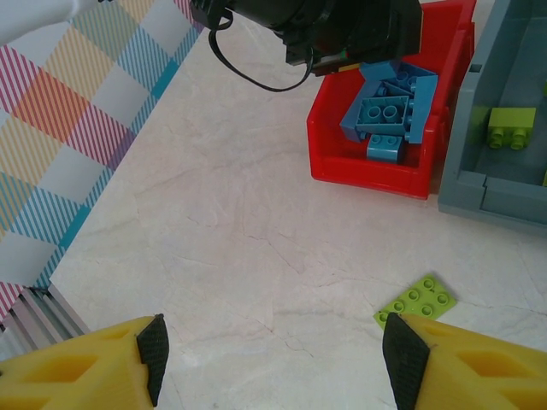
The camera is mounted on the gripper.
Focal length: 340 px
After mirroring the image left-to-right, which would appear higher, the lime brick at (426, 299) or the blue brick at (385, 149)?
the blue brick
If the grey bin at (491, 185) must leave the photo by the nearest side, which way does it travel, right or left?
right
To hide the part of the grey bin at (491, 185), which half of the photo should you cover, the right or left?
right
